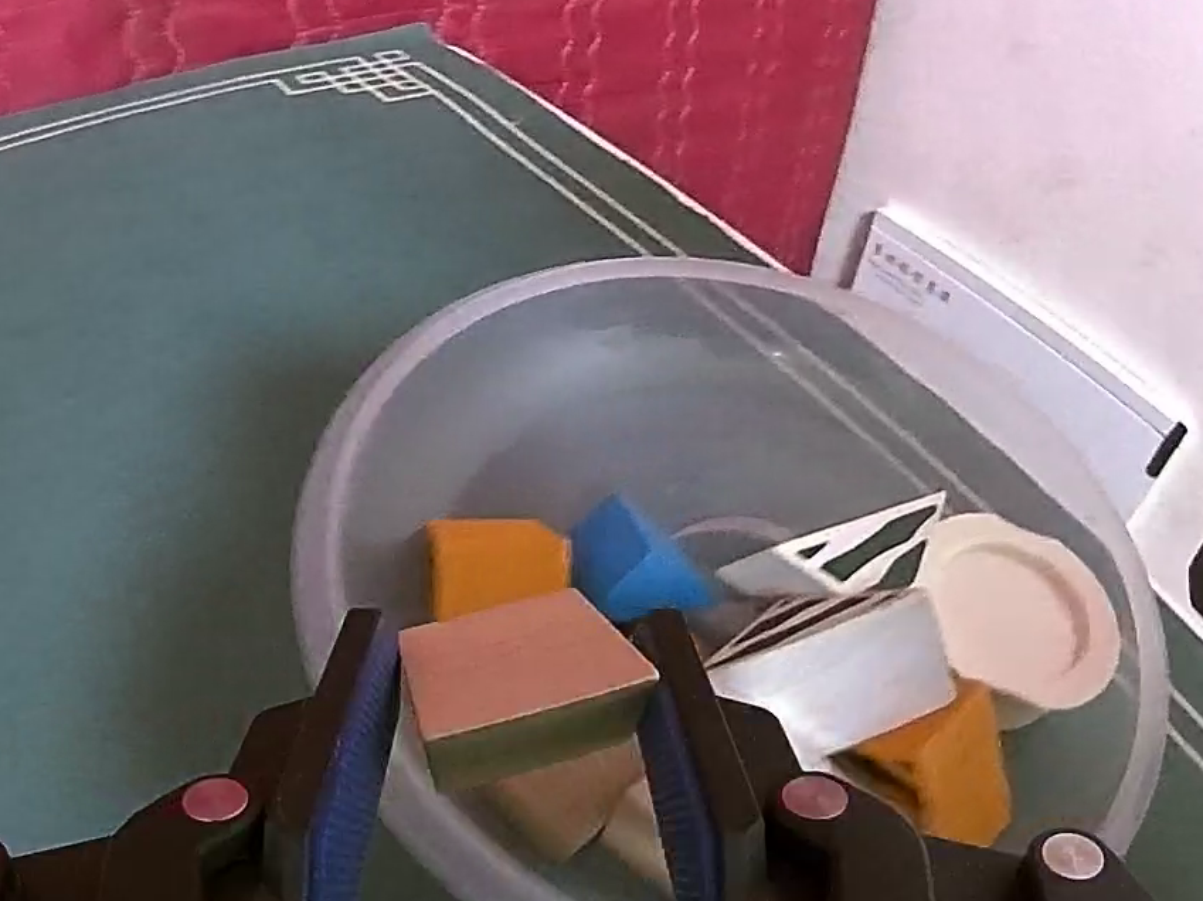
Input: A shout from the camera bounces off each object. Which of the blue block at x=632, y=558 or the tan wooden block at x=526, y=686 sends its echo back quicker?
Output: the tan wooden block
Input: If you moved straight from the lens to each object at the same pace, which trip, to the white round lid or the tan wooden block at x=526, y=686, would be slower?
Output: the white round lid
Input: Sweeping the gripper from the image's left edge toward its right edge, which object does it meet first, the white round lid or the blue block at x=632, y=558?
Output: the blue block
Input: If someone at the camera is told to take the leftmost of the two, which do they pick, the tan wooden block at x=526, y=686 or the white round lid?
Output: the tan wooden block
